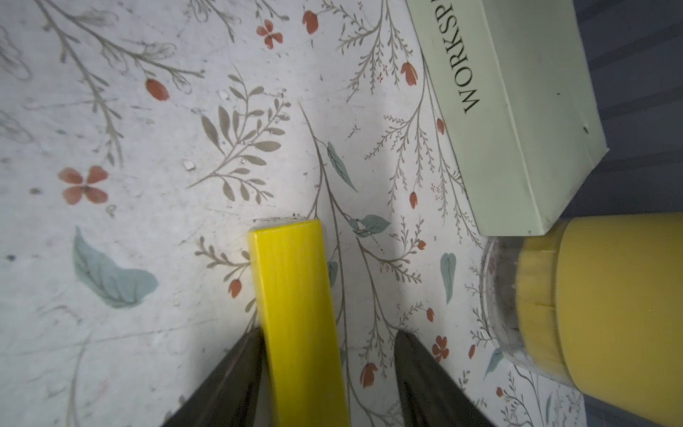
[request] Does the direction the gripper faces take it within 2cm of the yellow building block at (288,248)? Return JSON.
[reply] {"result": false}
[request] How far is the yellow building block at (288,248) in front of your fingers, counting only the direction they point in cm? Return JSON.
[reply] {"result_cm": 1.5}
